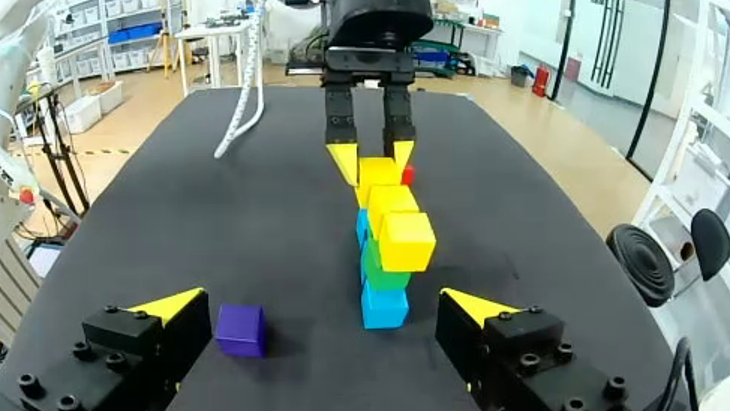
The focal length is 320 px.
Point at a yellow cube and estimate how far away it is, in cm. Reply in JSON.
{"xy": [406, 242], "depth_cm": 19.2}
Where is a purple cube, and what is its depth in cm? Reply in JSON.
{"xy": [240, 332], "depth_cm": 19.1}
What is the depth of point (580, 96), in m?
3.158
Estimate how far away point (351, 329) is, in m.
0.231
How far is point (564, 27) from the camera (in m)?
3.137
